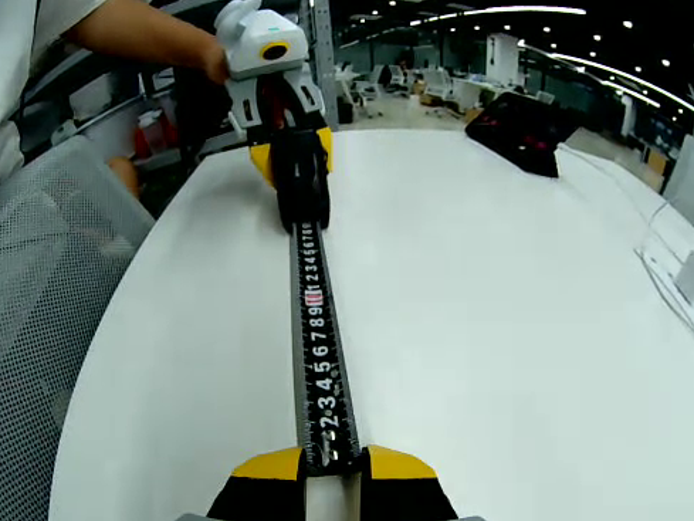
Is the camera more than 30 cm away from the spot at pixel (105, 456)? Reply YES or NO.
NO

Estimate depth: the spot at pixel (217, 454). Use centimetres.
11.5

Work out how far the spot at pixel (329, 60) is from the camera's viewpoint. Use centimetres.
81.9

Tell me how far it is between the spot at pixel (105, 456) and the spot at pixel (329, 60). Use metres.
1.051

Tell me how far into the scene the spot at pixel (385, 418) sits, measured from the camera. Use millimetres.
133

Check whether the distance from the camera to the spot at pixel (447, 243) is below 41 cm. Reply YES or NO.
YES

